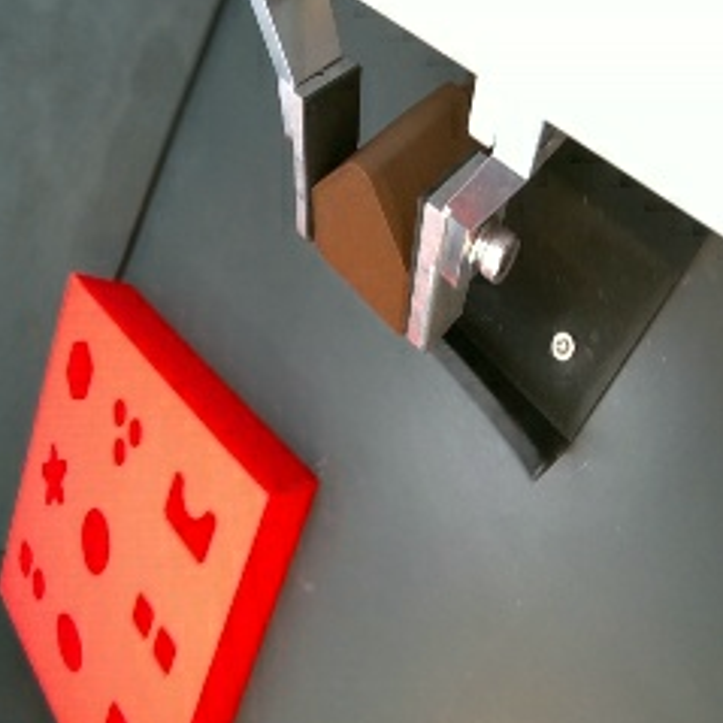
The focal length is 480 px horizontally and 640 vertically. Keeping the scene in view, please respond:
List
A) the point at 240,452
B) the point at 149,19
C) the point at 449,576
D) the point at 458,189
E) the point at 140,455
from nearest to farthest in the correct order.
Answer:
the point at 458,189, the point at 449,576, the point at 240,452, the point at 140,455, the point at 149,19

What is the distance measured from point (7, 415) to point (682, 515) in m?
0.510

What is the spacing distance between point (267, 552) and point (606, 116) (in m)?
0.251

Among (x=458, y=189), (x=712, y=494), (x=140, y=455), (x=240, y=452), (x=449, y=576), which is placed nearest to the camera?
(x=458, y=189)

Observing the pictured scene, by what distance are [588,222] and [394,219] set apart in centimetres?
13.2

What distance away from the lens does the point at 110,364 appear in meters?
0.327

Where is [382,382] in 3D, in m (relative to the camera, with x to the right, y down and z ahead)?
(0.012, 0.009, 0.277)

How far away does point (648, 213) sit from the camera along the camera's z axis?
0.655 feet

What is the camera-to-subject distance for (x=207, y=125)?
1.165 ft

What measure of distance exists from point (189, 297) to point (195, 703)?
21.0 centimetres

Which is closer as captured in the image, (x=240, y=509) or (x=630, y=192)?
(x=630, y=192)

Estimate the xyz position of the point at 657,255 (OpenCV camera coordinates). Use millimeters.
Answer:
(126, -34, 204)

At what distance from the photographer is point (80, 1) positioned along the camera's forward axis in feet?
1.068

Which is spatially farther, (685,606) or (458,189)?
(685,606)

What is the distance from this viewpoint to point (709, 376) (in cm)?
20.1

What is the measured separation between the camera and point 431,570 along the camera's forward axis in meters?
0.259

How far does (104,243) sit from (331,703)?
0.318m

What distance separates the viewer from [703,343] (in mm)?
203

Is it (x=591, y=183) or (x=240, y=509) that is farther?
(x=240, y=509)

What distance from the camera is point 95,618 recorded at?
32.8cm

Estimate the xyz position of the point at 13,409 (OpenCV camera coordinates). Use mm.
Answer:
(-320, 33, 420)

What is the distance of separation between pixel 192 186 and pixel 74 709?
0.306 metres

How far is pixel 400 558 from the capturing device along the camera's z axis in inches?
10.55
